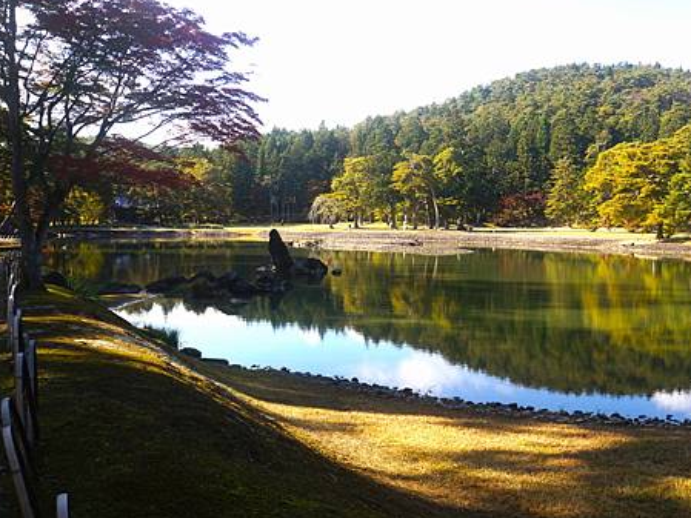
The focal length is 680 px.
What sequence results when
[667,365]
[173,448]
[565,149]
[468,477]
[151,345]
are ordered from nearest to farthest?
[173,448]
[468,477]
[151,345]
[667,365]
[565,149]

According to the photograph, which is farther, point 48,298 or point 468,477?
point 48,298

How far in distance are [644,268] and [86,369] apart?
128 ft

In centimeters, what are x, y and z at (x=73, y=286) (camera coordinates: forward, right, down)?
(1883, -728, 75)

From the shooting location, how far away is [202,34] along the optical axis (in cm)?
1341

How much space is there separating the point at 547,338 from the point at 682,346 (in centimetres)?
361

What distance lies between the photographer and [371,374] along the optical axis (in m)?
15.9

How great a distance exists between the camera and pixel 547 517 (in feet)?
20.4

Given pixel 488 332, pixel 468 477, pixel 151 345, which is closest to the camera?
pixel 468 477

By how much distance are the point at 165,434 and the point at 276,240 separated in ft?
101

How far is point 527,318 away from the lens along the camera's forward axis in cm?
2262

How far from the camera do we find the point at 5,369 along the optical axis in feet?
24.4

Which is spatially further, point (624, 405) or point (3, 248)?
point (3, 248)

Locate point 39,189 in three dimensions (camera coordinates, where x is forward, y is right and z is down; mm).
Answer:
(23531, -10189, -2306)

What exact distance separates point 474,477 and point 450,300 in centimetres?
2045

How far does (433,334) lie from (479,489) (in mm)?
13536

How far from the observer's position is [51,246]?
167ft

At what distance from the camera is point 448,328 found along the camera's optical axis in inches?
847

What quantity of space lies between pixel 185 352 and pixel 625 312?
15.9 m

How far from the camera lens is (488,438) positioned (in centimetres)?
919

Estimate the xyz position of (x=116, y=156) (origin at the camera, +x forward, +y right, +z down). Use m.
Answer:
(13.91, -4.54, -2.05)

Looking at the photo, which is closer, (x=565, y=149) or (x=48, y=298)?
(x=48, y=298)

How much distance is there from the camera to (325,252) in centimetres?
5725
